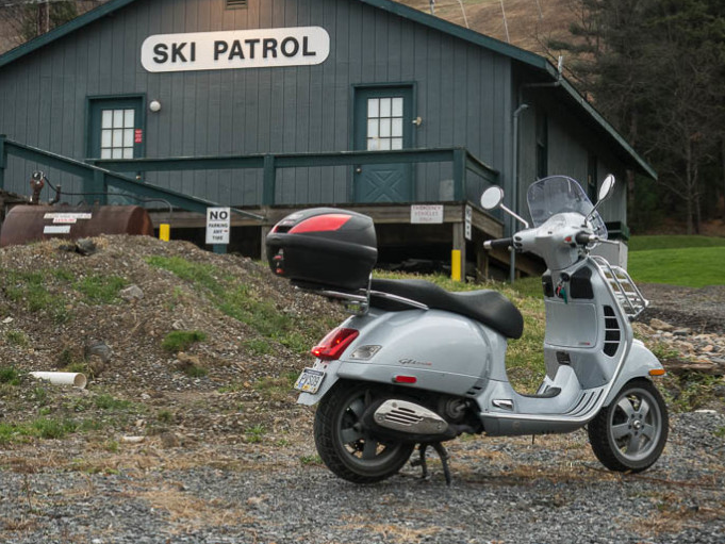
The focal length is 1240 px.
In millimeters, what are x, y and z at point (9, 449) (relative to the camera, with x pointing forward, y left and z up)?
(6996, 2003, -1009)

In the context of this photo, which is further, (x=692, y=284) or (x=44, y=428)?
(x=692, y=284)

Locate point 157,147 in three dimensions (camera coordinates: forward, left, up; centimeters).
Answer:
(1903, 317, 192)

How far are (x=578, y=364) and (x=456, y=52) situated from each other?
39.7 feet

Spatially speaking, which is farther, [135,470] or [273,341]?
[273,341]

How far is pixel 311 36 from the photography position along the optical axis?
18.7 m

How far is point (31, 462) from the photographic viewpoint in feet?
21.6

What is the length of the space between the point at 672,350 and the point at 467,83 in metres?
7.55

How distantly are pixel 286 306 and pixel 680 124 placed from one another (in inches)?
1489

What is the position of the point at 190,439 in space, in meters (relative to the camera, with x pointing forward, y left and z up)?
(7.62, 1.06, -1.03)

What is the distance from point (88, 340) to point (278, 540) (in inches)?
213

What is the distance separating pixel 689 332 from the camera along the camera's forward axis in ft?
46.5

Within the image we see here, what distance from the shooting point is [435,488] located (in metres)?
6.18

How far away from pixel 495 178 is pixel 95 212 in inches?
247

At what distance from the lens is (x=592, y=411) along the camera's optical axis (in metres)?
6.41

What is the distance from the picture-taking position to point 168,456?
697cm

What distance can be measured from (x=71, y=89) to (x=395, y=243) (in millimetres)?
5992

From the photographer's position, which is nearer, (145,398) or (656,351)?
(145,398)

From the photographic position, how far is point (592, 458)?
7170mm

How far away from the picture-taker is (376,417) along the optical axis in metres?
5.92

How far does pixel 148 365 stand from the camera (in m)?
9.62

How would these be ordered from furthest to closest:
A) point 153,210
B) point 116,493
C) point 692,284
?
1. point 692,284
2. point 153,210
3. point 116,493

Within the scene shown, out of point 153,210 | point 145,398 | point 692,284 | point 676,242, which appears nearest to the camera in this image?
point 145,398
